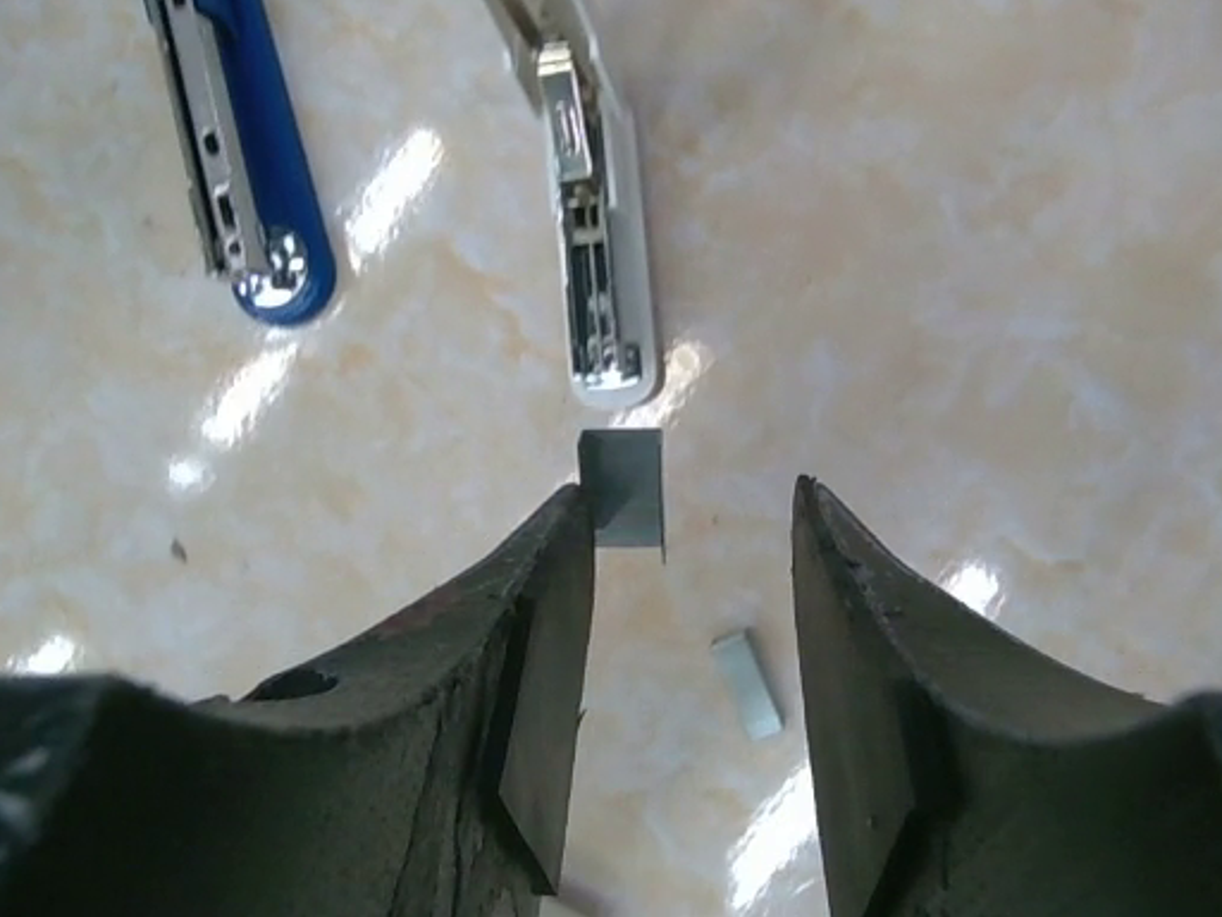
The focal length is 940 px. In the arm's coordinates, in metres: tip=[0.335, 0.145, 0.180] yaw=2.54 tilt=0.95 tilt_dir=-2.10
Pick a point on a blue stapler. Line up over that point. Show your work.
Blue stapler: pixel (244, 154)
Spot straight below the gripper: (754, 473)
Error right in the picture: about -0.174 m
Error up in the picture: about 0.109 m
Picture right, in the arm's axes = (cos(yaw), sin(yaw)) = (cos(2.54), sin(2.54)) = (-0.824, 0.566)
Picture up, in the arm's axes = (-sin(yaw), cos(yaw)) = (-0.566, -0.824)
Move = error right * picture right + error up * picture up = -0.174 * (-0.824, 0.566) + 0.109 * (-0.566, -0.824) = (0.082, -0.188) m
Target = tip + move = (0.335, 0.145) + (0.082, -0.188) = (0.417, -0.043) m
Distance to move = sqrt(0.082^2 + (-0.188)^2) = 0.205 m
Lined up already (within 0.02 m)? 0.205 >= 0.02, so no
